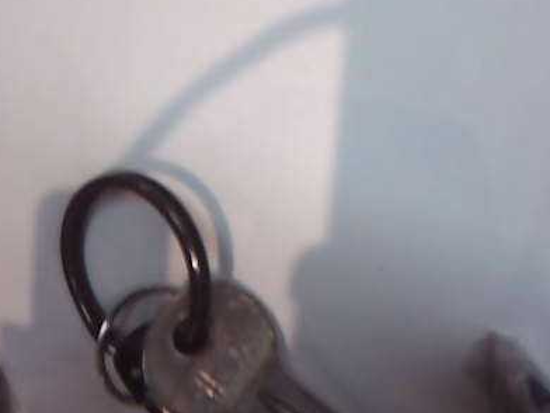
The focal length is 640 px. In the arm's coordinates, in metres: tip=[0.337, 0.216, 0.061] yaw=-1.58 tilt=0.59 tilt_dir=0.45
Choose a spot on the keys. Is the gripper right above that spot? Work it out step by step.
Keys: pixel (185, 343)
Where the gripper would land: (289, 334)
Offset right in the image ~ -0.015 m
Offset up in the image ~ 0.000 m
Image right, in the arm's axes = (cos(yaw), sin(yaw)) = (cos(-1.58), sin(-1.58)) = (-0.009, -1.000)
Image up, in the arm's axes = (-sin(yaw), cos(yaw)) = (1.000, -0.009)
Move = offset right * image right + offset up * image up = -0.015 * (-0.009, -1.000) + 0.000 * (1.000, -0.009) = (0.000, 0.015) m
Goal = tip + move = (0.337, 0.216) + (0.000, 0.015) = (0.337, 0.231) m
Length of the move = sqrt(0.000**2 + 0.015**2) = 0.015 m
Lined up (within 0.02 m)? 0.015 < 0.02, so yes
